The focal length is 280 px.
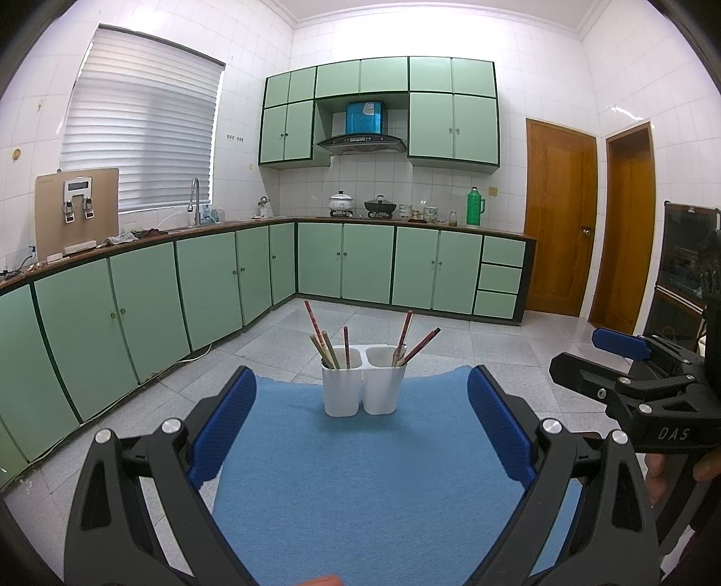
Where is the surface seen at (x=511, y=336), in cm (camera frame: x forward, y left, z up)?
(200.5, -121.3, -32.4)

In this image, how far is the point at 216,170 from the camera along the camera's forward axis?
80.10 inches

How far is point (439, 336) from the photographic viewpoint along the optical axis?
2009 millimetres

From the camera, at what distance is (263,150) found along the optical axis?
2.505 metres

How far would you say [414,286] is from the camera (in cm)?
236.8

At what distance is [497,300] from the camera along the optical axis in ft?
7.138

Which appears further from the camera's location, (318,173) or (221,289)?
(318,173)

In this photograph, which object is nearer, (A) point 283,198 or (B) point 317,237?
(B) point 317,237

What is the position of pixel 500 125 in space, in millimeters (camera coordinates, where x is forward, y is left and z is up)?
(2171, -1405, 1734)

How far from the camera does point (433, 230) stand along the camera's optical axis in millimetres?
2174

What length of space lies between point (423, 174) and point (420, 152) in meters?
0.482

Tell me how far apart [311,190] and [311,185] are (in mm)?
59

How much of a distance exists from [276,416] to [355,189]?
270.4 centimetres

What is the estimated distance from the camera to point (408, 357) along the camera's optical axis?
44.5 centimetres

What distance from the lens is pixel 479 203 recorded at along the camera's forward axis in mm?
2069

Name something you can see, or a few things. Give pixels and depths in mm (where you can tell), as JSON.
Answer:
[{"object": "blue mat", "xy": [370, 487], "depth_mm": 343}, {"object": "dark cabinet", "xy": [685, 271]}, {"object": "white two-compartment holder", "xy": [363, 386], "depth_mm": 488}]

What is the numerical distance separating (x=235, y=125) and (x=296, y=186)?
1072 millimetres

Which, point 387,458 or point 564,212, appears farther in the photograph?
point 564,212
